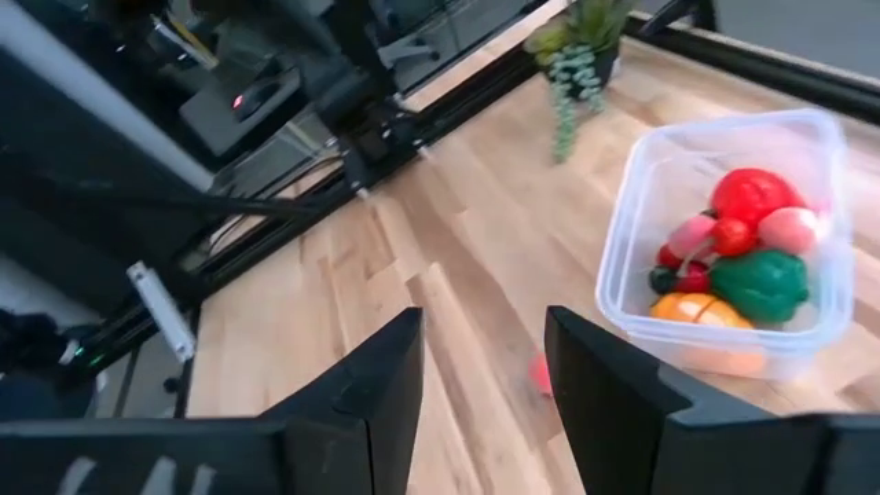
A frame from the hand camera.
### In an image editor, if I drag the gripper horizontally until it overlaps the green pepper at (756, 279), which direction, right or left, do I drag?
right

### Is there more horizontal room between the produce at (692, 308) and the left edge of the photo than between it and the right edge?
yes

